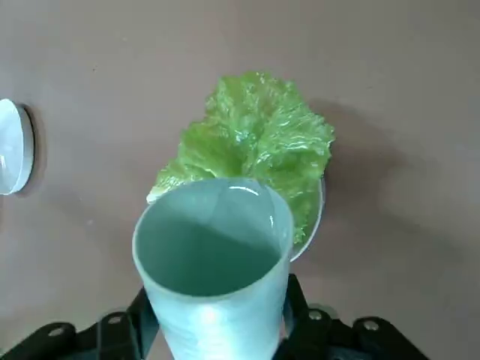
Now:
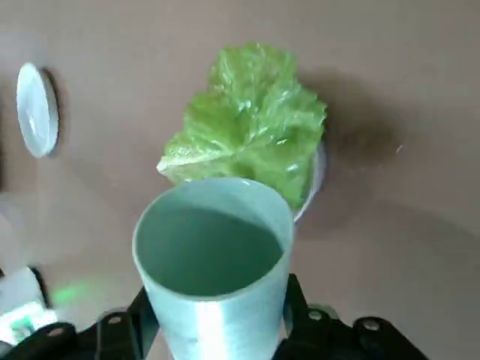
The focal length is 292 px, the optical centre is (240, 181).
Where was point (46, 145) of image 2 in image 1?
[16, 182]
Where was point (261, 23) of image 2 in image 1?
[254, 58]
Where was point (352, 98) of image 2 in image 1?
[349, 128]
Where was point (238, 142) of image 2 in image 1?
[235, 172]
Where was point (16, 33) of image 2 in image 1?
out of view
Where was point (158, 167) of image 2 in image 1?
[148, 198]
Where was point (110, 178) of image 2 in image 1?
[87, 216]
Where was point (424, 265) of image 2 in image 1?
[438, 300]
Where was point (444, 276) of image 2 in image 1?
[460, 311]
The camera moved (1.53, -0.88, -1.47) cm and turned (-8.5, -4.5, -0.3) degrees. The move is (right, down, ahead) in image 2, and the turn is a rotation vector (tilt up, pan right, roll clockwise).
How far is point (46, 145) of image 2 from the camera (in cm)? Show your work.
Match in image 1: (16, 182)
Lens distortion: small
Without the rotation = (16, 182) rotated by (8.5, 4.5, 0.3) degrees = (48, 138)
Disparity in y = 138 - 145 = -7 px, too small to triangulate
Estimated depth ≈ 57.4 cm
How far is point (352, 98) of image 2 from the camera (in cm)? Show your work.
Match in image 1: (349, 128)
Lens distortion: small
Without the rotation = (349, 128) rotated by (8.5, 4.5, 0.3) degrees = (381, 80)
Disparity in x = 381 - 352 = 29 px
Pixels from centre = 381 - 240 = 141 px
Depth = (focal length * move right - pixels from centre * move ahead) / disparity = (292 * 1.53 - 141 * (-1.47)) / 29 = (446.76 - (-207.27)) / 29 = 654.03 / 29 = 22.6 cm
